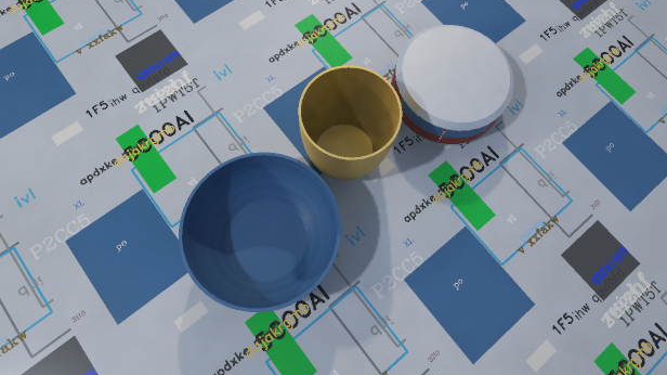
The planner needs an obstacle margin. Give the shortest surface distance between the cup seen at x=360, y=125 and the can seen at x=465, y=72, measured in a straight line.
1.9 centimeters
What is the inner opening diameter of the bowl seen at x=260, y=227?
9.2 centimeters
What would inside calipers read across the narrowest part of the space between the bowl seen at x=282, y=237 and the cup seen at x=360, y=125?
0.5 centimeters
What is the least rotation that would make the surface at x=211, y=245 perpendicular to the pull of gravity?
46 deg
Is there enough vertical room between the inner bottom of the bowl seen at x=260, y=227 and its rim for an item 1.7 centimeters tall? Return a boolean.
true
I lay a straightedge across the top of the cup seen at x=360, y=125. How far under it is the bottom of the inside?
6.8 centimeters
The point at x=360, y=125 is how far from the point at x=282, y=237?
9.8 centimeters
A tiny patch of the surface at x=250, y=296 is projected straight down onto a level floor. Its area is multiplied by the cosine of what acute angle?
53 deg
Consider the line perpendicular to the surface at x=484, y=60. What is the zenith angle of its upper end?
0 deg
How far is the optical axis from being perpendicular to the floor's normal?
73 deg
